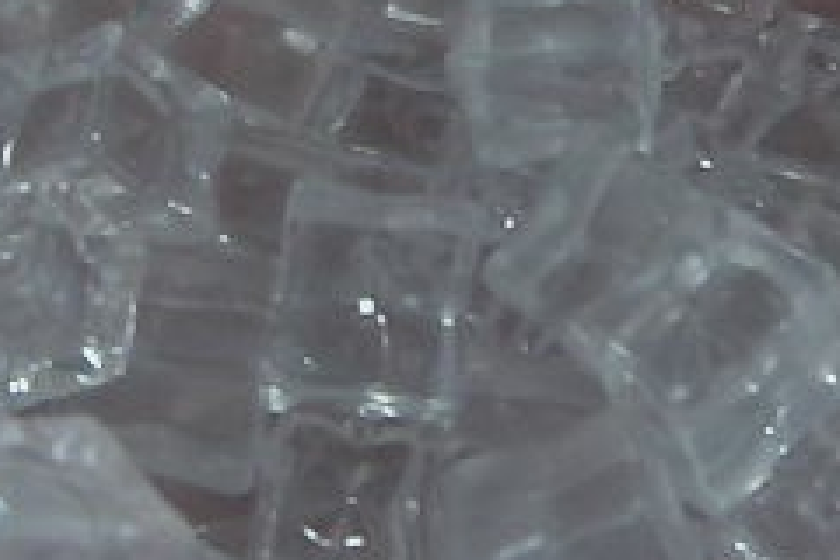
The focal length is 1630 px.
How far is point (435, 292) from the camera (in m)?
0.19
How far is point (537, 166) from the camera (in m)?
0.20
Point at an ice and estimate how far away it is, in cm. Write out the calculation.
Location: (565, 530)
Opposite edges: (427, 531), (686, 521)
Span in pixels = √((686 − 427)² + (531 − 521)²) = 259 px
Real span ≈ 2.8 cm
Distance from the camera = focal length × real span ÷ span in pixels = 1630 × 2.8 ÷ 259 = 17.6 cm
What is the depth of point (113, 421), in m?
0.18
